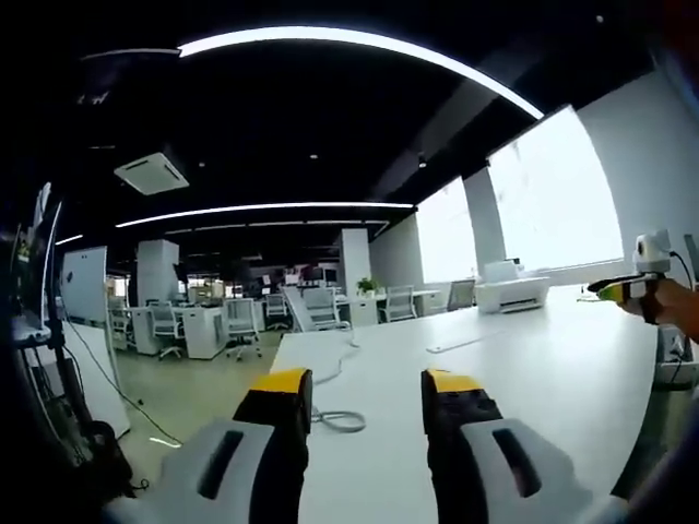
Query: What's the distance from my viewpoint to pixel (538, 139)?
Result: 190.9 cm
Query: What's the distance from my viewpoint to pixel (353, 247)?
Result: 586.8 cm
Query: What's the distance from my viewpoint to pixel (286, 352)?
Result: 71.7 cm
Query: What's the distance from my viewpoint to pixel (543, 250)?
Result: 217.3 cm
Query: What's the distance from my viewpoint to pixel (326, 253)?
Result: 584.5 cm
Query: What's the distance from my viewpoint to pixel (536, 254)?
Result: 227.4 cm
